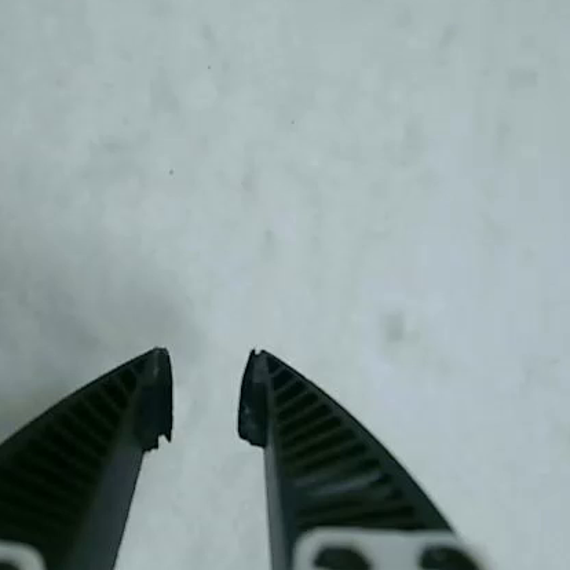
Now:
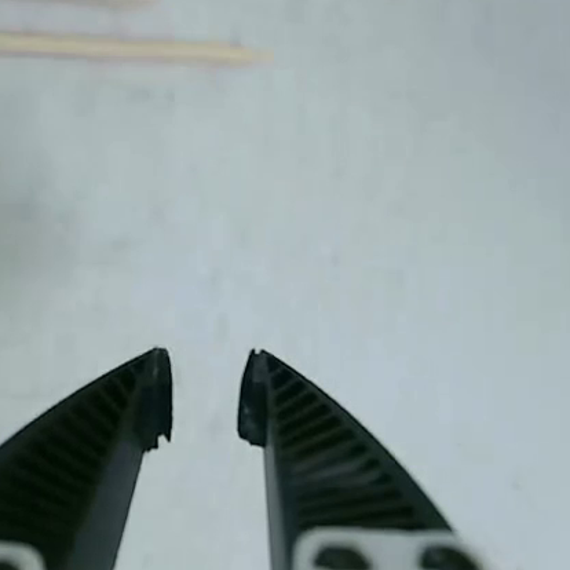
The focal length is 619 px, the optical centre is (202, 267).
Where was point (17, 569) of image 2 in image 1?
on the gripper
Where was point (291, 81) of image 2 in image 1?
out of view
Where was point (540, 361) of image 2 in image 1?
out of view
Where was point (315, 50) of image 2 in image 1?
out of view
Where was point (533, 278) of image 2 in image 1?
out of view
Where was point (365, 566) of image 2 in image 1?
on the gripper
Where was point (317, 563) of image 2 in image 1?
on the gripper
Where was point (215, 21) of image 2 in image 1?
out of view
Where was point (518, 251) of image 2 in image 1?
out of view
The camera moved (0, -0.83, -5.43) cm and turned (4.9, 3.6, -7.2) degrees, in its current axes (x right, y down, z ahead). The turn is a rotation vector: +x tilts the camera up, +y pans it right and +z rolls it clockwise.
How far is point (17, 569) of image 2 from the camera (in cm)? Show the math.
In image 1: it moves with the camera, so can't triangulate
Depth by eye: about 7.6 cm
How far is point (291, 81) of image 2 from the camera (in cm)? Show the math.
In image 1: out of view, so can't triangulate
Depth by eye: about 22.5 cm
